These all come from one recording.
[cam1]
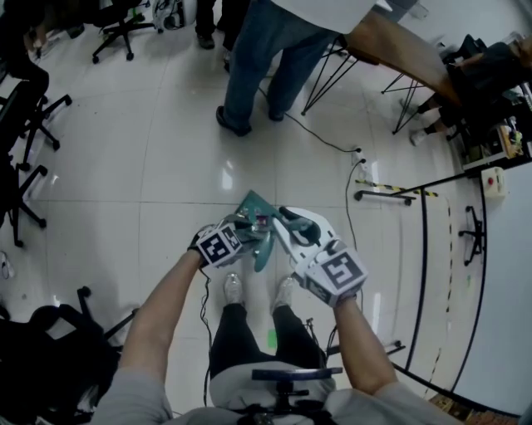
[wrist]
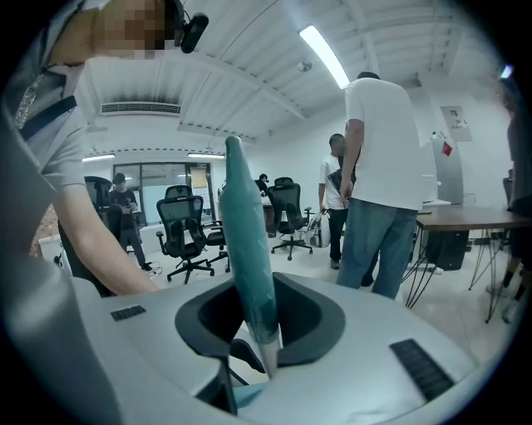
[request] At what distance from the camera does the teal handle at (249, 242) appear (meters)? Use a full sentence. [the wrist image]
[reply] The teal handle at (249, 242) lies at roughly 0.07 m from the camera.
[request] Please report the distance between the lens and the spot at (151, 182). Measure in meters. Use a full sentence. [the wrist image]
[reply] The photo places the spot at (151, 182) at a depth of 3.25 m.
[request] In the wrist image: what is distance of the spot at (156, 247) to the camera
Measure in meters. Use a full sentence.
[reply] Seen from the camera, the spot at (156, 247) lies at a depth of 2.30 m.
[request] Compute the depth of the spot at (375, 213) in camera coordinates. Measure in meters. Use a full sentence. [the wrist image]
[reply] From the lens, the spot at (375, 213) is about 0.46 m away.
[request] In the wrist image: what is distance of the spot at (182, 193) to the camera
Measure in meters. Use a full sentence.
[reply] The spot at (182, 193) is at a depth of 1.24 m.
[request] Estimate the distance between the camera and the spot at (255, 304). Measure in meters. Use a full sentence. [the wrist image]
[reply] The spot at (255, 304) appears at a camera distance of 0.07 m.
